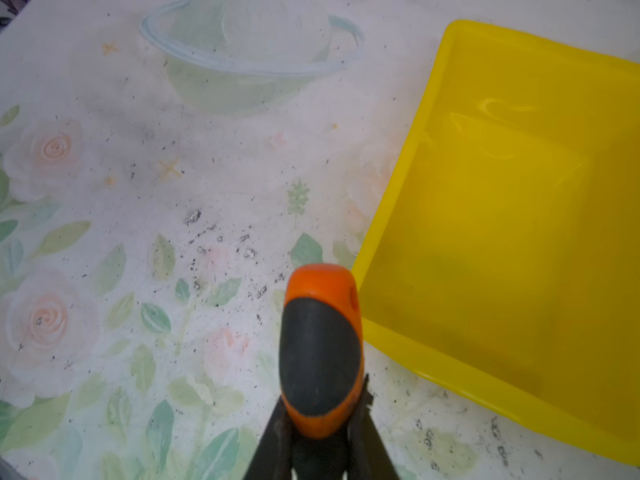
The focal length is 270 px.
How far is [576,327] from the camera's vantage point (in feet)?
0.639

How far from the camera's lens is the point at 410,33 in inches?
11.59

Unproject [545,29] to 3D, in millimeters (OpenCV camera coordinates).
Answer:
(232, -203, 282)

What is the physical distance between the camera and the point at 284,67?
0.297 meters

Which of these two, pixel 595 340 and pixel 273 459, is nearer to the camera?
pixel 273 459

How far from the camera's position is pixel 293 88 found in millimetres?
289

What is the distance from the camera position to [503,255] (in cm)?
23.0

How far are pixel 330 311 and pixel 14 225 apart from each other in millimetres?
379

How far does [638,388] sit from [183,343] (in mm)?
308

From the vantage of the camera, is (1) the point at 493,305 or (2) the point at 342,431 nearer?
(2) the point at 342,431

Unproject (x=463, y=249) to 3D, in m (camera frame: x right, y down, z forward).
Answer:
(0.125, 0.008, 0.234)

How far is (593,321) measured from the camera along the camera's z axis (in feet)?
0.602

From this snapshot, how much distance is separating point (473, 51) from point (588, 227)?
165mm

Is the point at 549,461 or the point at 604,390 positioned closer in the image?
the point at 604,390

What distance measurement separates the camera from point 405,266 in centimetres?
23.4

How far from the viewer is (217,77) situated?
301 millimetres

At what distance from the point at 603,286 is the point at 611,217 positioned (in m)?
0.054

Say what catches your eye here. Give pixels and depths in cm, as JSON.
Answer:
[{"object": "screwdriver", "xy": [320, 332], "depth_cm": 7.0}, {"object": "bin", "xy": [526, 232], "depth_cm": 23.3}, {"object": "table", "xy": [110, 208], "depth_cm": 27.4}]
